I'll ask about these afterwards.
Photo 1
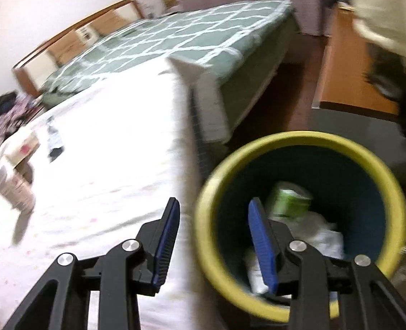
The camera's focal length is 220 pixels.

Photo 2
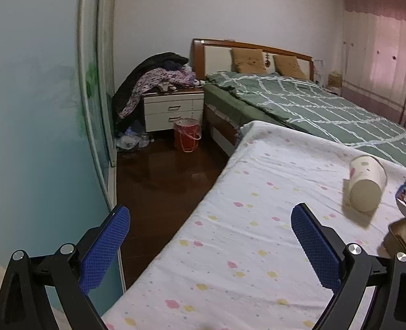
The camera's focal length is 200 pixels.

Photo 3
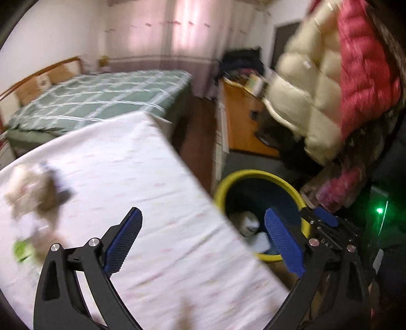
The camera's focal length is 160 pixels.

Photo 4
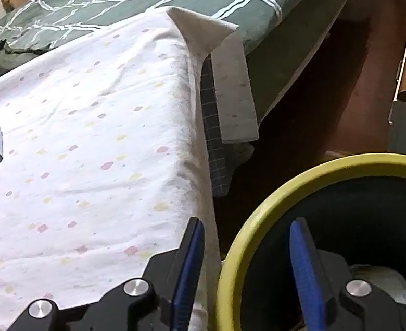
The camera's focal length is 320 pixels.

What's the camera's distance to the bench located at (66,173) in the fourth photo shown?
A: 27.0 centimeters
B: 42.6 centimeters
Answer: A
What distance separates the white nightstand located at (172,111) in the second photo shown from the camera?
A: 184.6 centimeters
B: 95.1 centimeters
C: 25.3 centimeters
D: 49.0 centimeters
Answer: A
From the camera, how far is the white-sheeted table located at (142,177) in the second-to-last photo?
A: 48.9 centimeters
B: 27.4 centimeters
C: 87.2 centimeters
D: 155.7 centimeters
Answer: B
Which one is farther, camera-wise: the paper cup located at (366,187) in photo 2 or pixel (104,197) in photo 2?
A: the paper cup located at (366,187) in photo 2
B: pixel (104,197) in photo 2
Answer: B
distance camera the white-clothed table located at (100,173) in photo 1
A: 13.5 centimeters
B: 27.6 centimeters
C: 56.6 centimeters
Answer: B
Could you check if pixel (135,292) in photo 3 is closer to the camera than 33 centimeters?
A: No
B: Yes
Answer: B
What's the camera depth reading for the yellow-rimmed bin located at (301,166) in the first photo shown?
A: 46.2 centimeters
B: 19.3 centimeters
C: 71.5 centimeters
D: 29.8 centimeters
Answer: D
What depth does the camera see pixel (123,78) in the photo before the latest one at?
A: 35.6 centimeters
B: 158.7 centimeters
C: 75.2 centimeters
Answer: B
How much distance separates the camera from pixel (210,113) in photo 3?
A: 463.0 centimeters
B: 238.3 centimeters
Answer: B
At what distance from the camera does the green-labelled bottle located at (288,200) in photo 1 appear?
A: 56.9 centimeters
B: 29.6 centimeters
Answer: B
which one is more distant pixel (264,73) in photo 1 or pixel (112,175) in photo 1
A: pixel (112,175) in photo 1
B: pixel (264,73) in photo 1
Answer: B
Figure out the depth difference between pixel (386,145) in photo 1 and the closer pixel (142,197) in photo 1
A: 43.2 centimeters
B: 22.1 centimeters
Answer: B
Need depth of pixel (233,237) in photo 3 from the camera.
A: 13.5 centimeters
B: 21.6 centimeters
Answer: B
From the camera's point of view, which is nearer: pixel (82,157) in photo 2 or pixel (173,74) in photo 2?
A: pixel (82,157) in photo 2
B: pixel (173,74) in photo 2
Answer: A
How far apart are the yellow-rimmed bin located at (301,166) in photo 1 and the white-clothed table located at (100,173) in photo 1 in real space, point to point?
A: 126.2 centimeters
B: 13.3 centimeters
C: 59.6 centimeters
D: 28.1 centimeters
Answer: D
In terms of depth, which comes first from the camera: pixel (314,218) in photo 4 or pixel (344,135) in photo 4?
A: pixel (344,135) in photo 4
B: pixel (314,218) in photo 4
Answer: B
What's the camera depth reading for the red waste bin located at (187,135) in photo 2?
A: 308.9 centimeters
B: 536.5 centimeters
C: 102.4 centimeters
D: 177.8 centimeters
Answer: D
